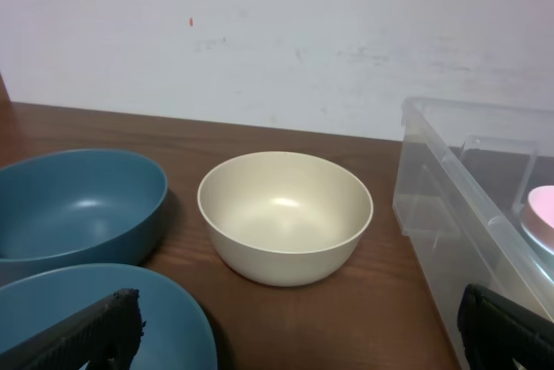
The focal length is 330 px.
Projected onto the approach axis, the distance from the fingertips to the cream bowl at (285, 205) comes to 11 in.
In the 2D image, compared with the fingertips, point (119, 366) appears lower.
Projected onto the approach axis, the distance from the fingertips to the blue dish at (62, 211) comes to 9 in.
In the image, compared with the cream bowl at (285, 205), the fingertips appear lower.
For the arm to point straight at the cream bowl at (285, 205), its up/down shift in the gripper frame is 5 in down.
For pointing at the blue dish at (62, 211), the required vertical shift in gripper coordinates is down.
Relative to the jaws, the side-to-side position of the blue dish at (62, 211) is 10 in left.
